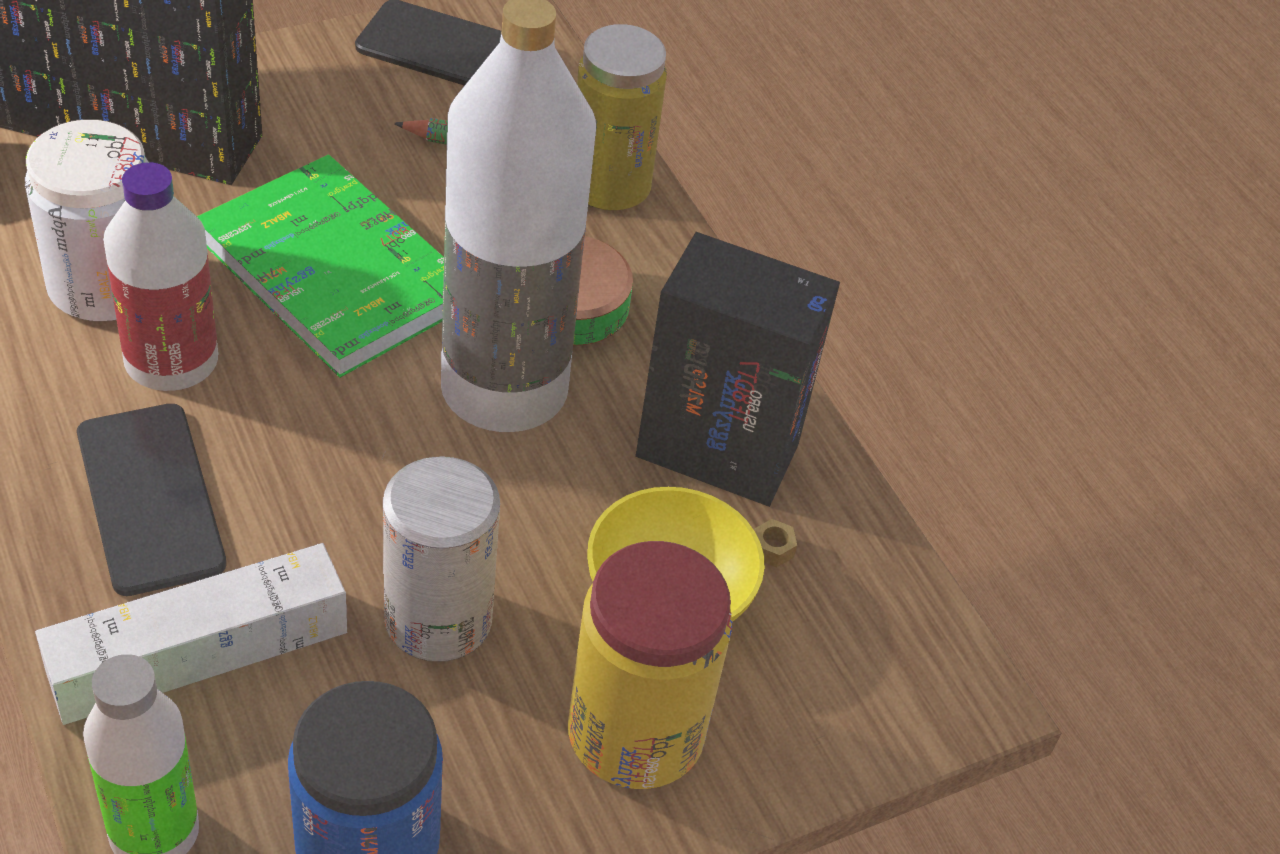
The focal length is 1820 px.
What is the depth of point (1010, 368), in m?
2.57
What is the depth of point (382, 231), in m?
1.31
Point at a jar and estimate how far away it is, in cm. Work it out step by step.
Position in the image: (623, 111)
Endpoints: (605, 209), (628, 25)
Size in pixels = sqrt((628 - 605)**2 + (209 - 25)**2) = 185 px
True size ~ 13.9 cm
Depth = focal length * true size / size in pixels = 1820 * 13.9 / 185 = 136.7 cm
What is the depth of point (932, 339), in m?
2.59
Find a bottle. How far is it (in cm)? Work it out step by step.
Position in the image: (160, 283)
Endpoints: (111, 284), (208, 268)
Size in pixels = sqrt((208 - 111)**2 + (284 - 268)**2) = 98 px
True size ~ 6.1 cm
Depth = focal length * true size / size in pixels = 1820 * 6.1 / 98 = 113.3 cm
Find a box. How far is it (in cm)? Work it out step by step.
Position in the image: (200, 627)
Endpoints: (48, 678), (342, 587)
Size in pixels = sqrt((342 - 48)**2 + (678 - 587)**2) = 308 px
True size ~ 17.1 cm
Depth = focal length * true size / size in pixels = 1820 * 17.1 / 308 = 101.0 cm
